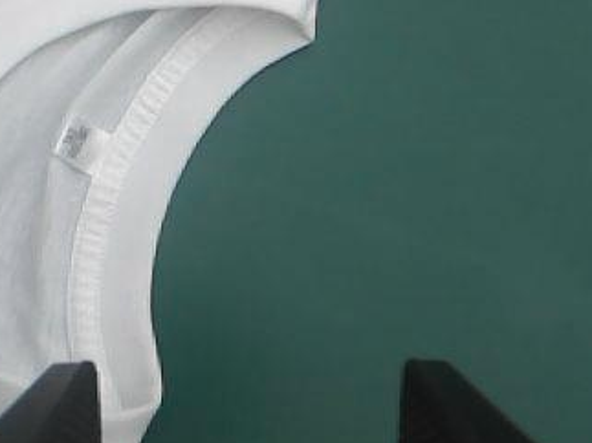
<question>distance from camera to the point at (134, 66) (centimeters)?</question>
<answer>About 30.9 cm</answer>
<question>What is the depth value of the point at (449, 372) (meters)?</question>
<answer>About 0.114 m</answer>
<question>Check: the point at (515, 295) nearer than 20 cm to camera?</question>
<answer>No</answer>
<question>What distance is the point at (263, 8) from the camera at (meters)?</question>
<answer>About 0.318 m</answer>
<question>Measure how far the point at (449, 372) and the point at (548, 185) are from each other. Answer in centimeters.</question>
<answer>About 22.5 cm</answer>
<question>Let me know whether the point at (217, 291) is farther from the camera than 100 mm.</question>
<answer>Yes</answer>
